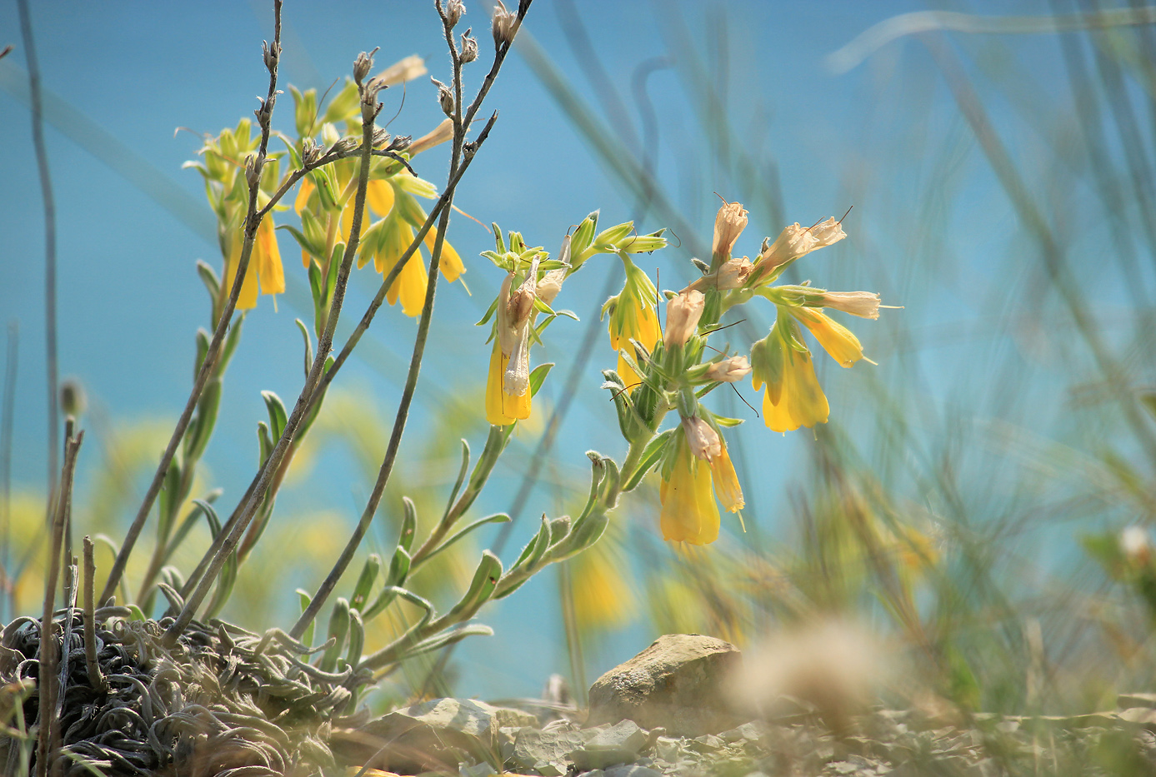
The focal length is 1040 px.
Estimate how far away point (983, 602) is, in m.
0.133
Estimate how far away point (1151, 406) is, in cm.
14.1
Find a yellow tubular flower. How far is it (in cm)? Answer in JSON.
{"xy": [501, 357], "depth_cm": 17.7}
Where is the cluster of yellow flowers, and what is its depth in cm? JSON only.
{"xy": [681, 351], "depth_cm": 17.3}
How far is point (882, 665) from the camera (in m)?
0.136
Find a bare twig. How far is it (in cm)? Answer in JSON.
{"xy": [92, 620], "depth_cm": 15.8}
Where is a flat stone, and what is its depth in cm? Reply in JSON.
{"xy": [430, 735], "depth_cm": 18.8}
